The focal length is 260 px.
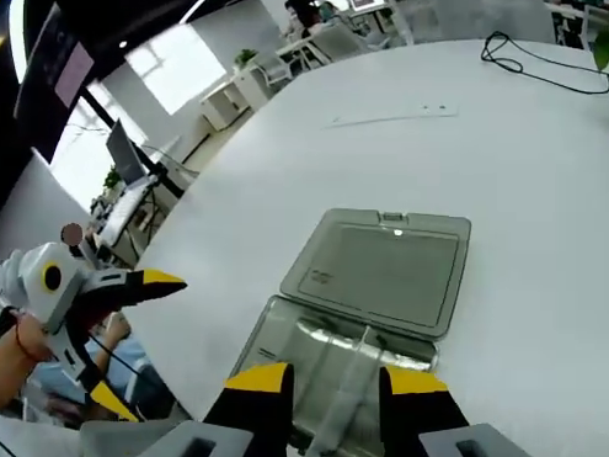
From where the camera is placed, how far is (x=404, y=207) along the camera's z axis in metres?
0.293

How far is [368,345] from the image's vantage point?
18.0cm

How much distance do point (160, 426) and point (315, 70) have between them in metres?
1.265

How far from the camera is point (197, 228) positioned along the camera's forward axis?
553 millimetres

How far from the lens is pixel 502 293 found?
0.568ft

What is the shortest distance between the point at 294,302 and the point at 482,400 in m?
0.191

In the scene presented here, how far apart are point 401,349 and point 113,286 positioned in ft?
0.937

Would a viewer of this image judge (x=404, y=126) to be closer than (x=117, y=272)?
No

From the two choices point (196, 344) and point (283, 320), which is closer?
point (283, 320)

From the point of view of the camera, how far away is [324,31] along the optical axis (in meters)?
1.553

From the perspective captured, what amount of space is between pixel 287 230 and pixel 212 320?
171 millimetres

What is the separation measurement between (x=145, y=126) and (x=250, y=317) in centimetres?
504.9

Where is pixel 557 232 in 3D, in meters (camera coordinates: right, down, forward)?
(0.249, -0.004, 0.167)

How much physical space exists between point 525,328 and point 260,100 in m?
4.040

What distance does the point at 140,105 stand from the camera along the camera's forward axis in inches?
147.62

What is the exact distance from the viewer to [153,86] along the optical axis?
381.2 cm

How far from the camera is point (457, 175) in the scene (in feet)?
0.919

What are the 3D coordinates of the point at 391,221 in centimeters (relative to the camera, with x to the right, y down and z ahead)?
(8.9, -0.8, 25.5)

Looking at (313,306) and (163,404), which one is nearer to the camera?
(313,306)

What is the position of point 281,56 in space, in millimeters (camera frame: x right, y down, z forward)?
(-378, -2279, 2896)

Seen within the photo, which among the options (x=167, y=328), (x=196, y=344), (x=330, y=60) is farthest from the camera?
(x=330, y=60)

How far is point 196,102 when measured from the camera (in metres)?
4.444

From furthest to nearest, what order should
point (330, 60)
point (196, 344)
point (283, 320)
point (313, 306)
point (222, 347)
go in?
point (330, 60)
point (196, 344)
point (222, 347)
point (283, 320)
point (313, 306)
